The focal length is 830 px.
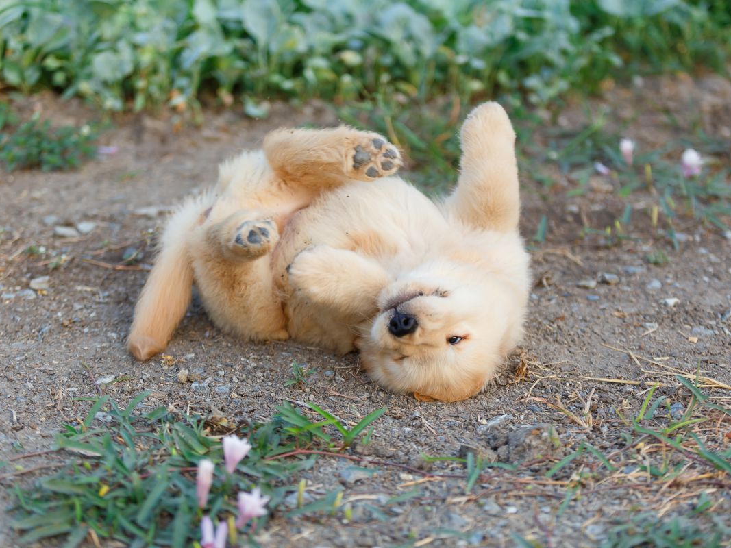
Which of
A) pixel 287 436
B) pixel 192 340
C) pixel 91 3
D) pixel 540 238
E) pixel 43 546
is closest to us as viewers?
pixel 43 546

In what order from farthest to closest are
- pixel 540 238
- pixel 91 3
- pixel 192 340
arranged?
1. pixel 91 3
2. pixel 540 238
3. pixel 192 340

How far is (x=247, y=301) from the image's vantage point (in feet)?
10.9

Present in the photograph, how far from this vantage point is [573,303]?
3851 millimetres

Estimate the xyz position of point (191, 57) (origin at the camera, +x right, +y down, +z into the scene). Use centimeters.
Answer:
(-109, -136, 522)

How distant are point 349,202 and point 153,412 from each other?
1.21 meters

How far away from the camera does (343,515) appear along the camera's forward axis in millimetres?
2352

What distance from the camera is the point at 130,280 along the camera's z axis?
3.99 metres

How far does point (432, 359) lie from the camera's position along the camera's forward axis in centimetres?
304

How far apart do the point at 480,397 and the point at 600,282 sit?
1206 mm

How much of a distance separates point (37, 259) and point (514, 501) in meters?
2.71

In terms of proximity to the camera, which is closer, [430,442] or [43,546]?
[43,546]

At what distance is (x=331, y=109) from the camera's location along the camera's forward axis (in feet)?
17.9

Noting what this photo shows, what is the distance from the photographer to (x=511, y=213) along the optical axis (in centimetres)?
353

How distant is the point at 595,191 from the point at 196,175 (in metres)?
2.37

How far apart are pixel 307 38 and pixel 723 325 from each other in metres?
3.26

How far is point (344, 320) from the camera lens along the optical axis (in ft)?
11.0

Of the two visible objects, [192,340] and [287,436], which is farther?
[192,340]

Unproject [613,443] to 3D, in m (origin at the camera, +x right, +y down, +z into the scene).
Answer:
(0.83, 0.57, 2.76)

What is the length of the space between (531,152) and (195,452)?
337cm

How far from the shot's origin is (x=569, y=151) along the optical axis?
519 cm

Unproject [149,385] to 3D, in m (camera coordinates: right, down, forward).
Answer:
(-0.81, 0.42, 3.14)

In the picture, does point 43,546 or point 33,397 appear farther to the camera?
point 33,397
